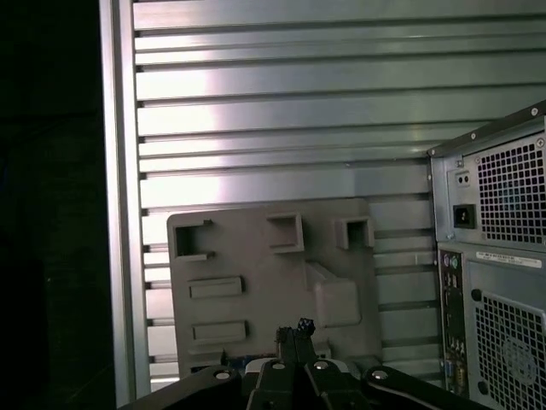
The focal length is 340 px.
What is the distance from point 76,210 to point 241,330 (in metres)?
1.054

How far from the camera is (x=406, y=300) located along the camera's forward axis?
1.208ft

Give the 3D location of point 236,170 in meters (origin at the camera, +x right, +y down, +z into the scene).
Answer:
(-0.040, -0.042, 0.371)

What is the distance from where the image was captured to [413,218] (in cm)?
37.2

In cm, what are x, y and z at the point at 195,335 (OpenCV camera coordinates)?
(-8.0, 13.0, 34.6)

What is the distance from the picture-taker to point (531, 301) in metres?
0.235

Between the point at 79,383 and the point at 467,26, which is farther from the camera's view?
the point at 79,383

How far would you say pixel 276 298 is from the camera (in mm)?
358

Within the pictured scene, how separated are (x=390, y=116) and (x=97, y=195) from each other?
42.70 inches

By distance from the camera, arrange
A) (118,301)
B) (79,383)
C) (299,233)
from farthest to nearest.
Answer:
(79,383) > (118,301) > (299,233)

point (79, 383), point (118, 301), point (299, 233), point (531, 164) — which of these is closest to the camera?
point (531, 164)

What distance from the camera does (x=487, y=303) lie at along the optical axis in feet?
0.925

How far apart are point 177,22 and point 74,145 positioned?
38.92 inches

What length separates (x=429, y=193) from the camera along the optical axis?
0.372m

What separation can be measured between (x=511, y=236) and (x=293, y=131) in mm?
225

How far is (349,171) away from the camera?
37.2 centimetres

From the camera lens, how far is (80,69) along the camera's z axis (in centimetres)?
116.8

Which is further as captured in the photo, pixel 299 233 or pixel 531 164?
pixel 299 233

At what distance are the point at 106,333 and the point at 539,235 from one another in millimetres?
1265

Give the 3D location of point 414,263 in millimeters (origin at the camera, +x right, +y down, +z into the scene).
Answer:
(155, 60, 369)

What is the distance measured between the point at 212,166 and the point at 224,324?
168mm

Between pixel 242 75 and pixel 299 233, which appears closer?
pixel 299 233

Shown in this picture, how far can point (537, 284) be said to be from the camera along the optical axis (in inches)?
8.97
